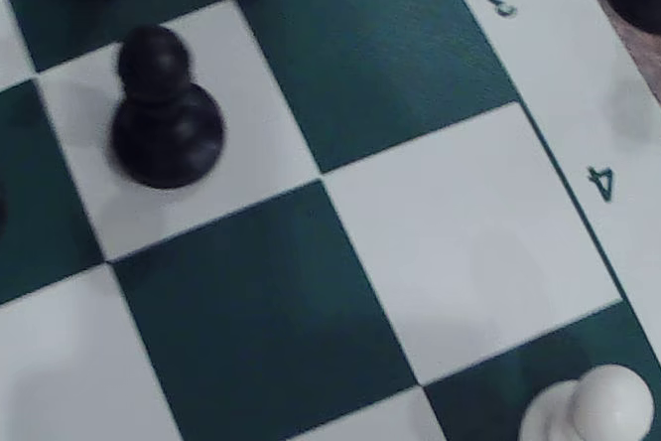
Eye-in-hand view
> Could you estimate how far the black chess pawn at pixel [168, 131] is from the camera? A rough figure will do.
7 inches
